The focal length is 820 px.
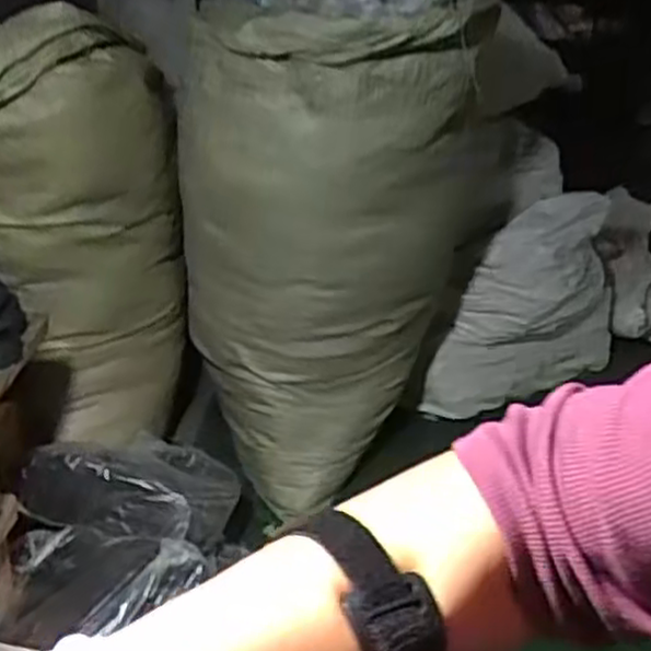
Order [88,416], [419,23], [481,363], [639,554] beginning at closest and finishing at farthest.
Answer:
[639,554]
[419,23]
[88,416]
[481,363]

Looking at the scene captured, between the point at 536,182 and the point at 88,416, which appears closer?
the point at 88,416

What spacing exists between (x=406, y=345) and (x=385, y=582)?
49.52 inches

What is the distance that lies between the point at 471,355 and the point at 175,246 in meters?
0.715

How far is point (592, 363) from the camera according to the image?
6.727 feet

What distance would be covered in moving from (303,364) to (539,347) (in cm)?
67.3

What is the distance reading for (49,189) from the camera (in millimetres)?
1281

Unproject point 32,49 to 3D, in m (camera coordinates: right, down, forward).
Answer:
(-0.411, -0.386, 1.149)

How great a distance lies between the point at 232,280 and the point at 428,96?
447mm

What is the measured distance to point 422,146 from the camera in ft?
4.092

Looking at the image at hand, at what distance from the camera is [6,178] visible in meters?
1.248

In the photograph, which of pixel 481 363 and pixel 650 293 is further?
pixel 650 293

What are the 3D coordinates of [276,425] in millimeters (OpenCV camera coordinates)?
(-94, 190, 1550)

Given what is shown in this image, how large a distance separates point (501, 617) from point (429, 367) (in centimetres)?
150.8

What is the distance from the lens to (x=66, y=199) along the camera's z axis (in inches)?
51.35

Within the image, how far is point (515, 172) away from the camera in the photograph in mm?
1866

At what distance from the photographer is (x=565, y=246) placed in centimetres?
183.9

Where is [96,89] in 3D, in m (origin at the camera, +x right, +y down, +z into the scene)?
(-0.344, -0.356, 1.234)

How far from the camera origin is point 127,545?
1116mm

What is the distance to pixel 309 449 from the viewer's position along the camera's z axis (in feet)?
5.196

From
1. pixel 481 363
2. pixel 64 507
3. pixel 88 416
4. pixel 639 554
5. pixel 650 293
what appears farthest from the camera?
pixel 650 293

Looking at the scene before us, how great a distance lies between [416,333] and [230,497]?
46.8 cm
